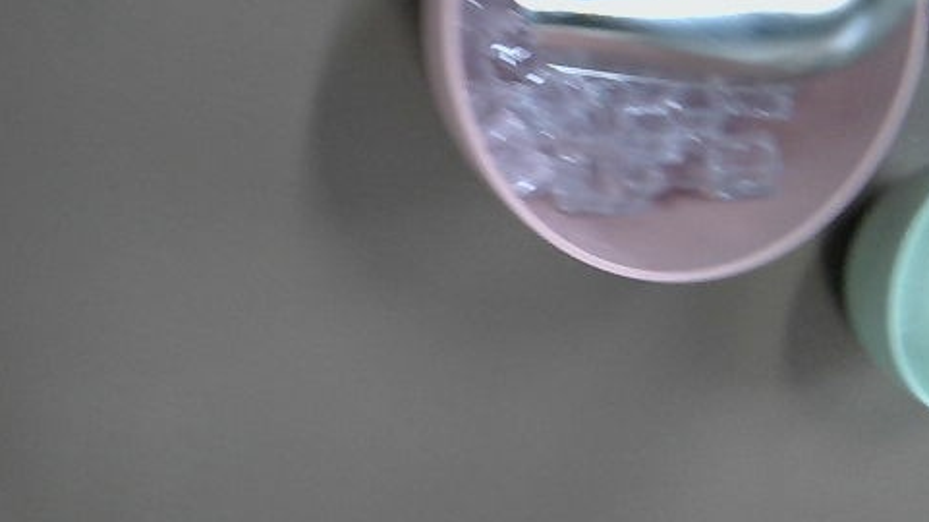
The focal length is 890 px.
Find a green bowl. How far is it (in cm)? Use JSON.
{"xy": [916, 352], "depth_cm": 47.3}
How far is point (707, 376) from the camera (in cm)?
45.0
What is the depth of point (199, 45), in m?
0.36
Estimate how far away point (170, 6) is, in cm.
35.8
